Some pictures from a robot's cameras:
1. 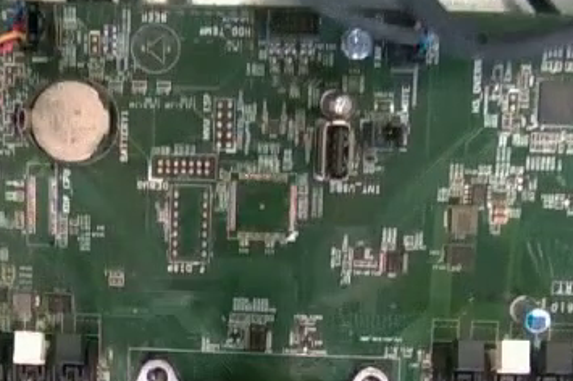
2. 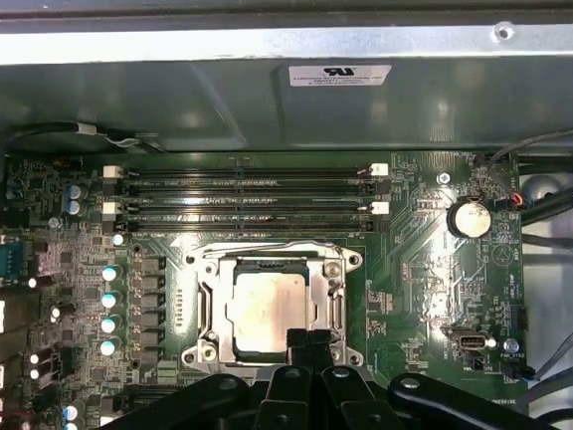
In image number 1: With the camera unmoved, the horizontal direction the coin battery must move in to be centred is right.
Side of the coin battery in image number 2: right.
